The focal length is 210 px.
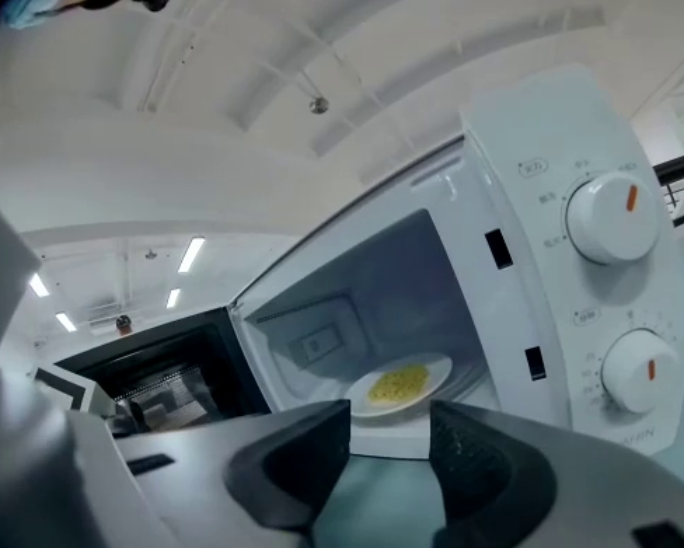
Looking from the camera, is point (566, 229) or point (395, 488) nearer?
point (566, 229)

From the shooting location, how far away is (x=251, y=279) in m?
0.264

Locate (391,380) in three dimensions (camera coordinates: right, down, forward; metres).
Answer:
(0.066, 0.149, 0.267)

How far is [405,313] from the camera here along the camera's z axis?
1.426 feet

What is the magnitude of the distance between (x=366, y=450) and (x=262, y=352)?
0.195m

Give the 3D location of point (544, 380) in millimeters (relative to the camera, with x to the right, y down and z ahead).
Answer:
(128, 68, 87)

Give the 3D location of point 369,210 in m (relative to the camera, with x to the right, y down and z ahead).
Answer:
(0.019, -0.047, 0.155)

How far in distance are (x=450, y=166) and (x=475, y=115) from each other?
0.037 m

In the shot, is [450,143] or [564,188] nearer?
[564,188]

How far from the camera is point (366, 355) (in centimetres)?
46.3

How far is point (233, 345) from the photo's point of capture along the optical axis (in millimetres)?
284

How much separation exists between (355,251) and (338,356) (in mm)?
319

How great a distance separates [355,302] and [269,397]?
282 mm

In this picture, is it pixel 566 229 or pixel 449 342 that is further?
pixel 449 342

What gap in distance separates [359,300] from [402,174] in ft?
1.263

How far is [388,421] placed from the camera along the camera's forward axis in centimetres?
19.7

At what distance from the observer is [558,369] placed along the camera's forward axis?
0.244 feet

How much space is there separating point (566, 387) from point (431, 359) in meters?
0.221

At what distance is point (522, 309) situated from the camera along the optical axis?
9.6 cm

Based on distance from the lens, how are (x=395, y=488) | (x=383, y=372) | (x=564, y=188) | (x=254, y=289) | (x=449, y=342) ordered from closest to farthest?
(x=564, y=188) → (x=395, y=488) → (x=254, y=289) → (x=383, y=372) → (x=449, y=342)

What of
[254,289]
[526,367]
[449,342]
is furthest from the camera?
[449,342]

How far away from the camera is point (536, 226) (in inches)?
2.75

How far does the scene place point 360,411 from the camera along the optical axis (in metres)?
0.224
